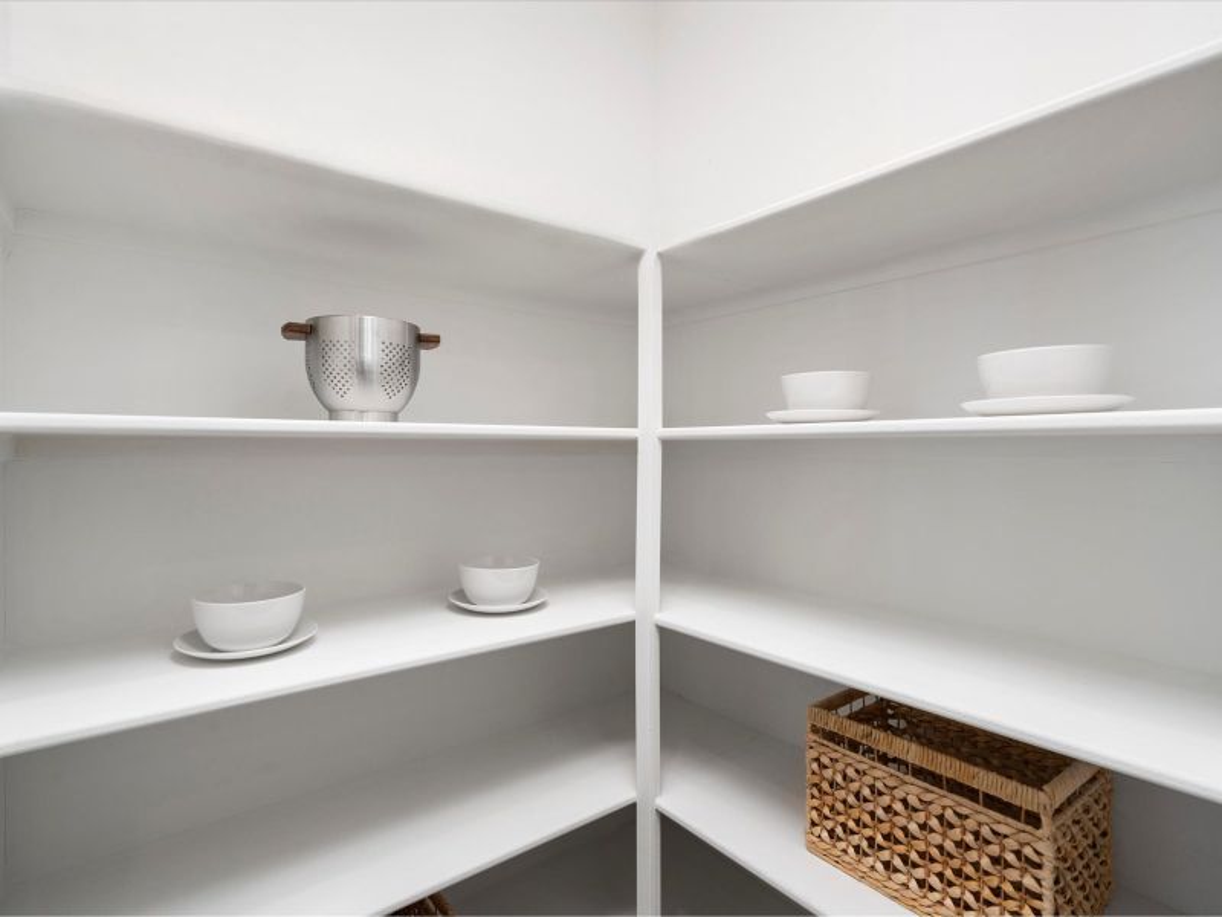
Between the perforated metal bowl at column 361, row 362 and the white saucer at column 1047, row 404, the distance is 0.981 m.
For the white saucer at column 1047, row 404 versus the perforated metal bowl at column 361, row 362, closer to the camera is the white saucer.
Point column 124, row 500 has a depth from the camera of 1.261 m.
From where the picture was taken, the white ceramic bowl at column 1047, row 370 is about 0.926 m away.
